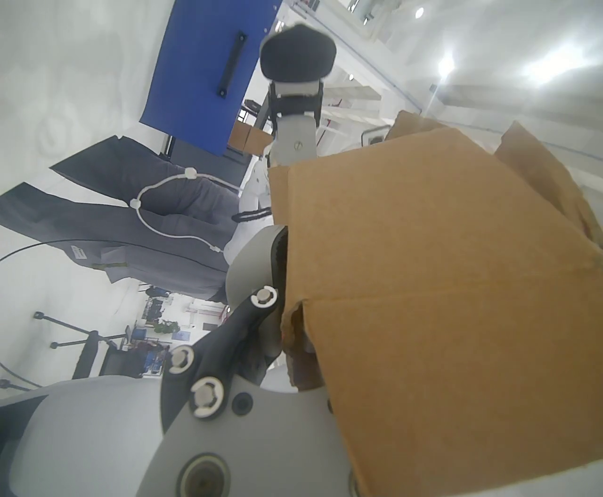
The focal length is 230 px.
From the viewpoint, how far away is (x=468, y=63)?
445.0 centimetres

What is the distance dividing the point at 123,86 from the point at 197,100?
8.81 inches

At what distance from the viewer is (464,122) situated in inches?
214.85

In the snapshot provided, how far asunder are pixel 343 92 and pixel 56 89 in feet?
29.288

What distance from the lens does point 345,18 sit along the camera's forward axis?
508.4 cm

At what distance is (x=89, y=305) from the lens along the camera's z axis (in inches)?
94.93

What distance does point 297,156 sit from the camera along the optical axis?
0.225 meters

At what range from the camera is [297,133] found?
0.718ft

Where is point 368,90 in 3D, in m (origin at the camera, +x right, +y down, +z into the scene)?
(2.314, -4.881, 6.771)

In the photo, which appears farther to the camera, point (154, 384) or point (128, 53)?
point (154, 384)

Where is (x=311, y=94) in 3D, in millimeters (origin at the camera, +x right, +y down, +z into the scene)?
(16, -138, 199)

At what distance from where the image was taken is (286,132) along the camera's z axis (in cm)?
21.8

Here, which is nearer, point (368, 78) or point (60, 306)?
point (60, 306)

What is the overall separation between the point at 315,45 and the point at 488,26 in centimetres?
649.4

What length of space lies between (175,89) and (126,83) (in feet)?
0.618

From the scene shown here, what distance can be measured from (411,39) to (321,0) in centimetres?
245.8

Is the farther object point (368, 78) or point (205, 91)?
point (368, 78)

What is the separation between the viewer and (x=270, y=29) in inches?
19.17

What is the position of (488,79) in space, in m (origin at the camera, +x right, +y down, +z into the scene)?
(4.005, -3.459, 4.221)

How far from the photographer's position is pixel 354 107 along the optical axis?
7584mm

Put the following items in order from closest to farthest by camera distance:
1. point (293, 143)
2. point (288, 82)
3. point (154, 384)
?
point (288, 82)
point (293, 143)
point (154, 384)

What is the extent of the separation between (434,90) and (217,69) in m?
7.350

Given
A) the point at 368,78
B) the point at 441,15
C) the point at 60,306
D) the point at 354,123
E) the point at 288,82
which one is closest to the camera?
the point at 288,82
